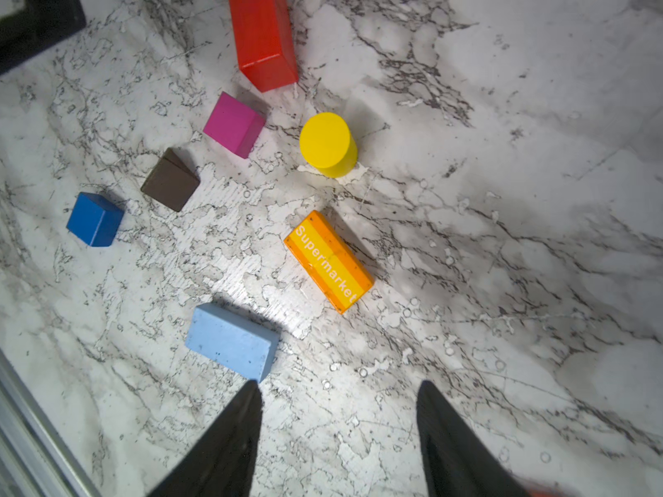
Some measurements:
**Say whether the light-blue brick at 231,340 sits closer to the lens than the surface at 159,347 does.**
yes

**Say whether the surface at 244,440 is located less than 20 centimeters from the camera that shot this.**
yes

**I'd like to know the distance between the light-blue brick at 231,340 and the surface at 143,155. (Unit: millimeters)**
About 153 millimeters, straight-line.

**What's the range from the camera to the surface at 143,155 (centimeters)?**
22 centimeters.

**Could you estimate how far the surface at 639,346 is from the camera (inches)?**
I'd estimate 6 inches.

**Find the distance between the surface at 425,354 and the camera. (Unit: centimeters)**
About 17 centimeters from the camera.

